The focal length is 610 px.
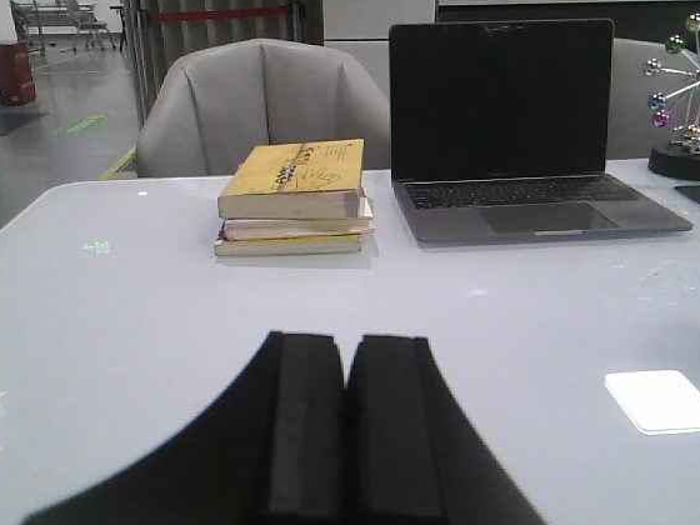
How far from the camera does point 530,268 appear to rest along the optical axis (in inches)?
23.74

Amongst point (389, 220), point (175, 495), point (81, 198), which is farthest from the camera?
point (81, 198)

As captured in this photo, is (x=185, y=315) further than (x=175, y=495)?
Yes

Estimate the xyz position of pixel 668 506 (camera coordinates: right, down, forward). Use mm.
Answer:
(169, 129, 333)

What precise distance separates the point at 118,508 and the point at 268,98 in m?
1.15

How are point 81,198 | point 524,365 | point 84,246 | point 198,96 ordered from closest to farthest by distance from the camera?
point 524,365, point 84,246, point 81,198, point 198,96

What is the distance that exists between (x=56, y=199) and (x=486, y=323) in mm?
598

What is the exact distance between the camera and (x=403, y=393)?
3.80 inches

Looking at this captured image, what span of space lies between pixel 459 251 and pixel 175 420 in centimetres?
34.7

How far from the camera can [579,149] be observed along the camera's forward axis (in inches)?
33.18

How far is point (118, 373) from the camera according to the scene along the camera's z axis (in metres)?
0.45

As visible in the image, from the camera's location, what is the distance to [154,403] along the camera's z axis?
42.0cm

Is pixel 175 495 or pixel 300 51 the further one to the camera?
pixel 300 51

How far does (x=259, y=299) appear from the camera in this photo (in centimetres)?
55.1

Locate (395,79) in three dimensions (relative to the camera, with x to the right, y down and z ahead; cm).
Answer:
(6.0, -24.0, 79.7)

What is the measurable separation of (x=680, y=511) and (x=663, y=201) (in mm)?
535

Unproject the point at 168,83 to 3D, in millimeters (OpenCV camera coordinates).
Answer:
(-327, -323, 1096)

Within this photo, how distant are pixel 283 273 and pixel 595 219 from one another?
1.175 ft

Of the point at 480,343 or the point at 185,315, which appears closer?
the point at 480,343

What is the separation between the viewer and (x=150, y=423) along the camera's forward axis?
0.40m

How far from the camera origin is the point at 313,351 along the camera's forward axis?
0.11 m

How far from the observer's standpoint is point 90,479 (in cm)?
35.9

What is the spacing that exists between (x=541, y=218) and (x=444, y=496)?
0.66 m
